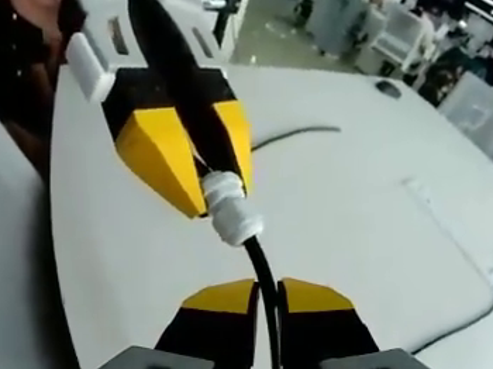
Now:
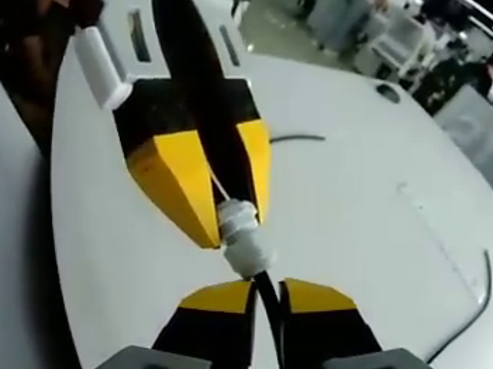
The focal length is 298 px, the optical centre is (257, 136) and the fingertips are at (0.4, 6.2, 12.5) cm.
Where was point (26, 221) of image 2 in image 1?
[29, 241]
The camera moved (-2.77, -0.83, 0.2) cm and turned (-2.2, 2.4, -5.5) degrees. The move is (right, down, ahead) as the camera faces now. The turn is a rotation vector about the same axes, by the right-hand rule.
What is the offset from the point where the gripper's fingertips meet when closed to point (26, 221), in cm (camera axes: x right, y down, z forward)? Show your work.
Same point in image 1: (29, 241)
Lens distortion: too large to triangulate
Depth ≈ 23.1 cm
Right of the camera ≈ -24.1 cm
Down from the camera ≈ 8.9 cm
From the fingertips = (right, down, depth) − fingertips = (-24.1, 8.9, 23.1) − (0.4, 6.2, 12.5) = (-24.5, 2.7, 10.6) cm
Is that point where the fingertips would close? no
